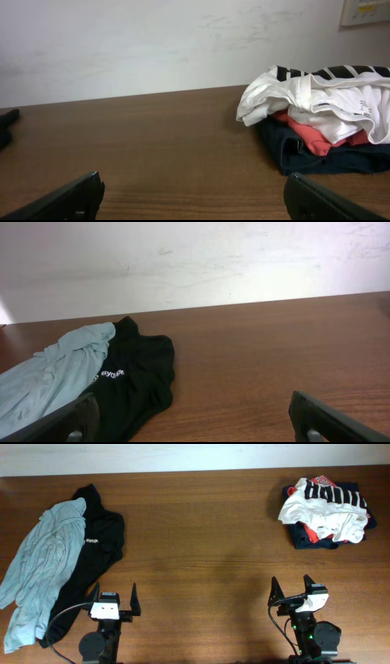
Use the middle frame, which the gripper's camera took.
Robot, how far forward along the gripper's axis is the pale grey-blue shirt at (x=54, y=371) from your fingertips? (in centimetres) 20.8
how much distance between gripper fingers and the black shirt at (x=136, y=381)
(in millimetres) 247
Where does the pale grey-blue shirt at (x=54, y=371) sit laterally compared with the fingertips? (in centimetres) left by 24.8
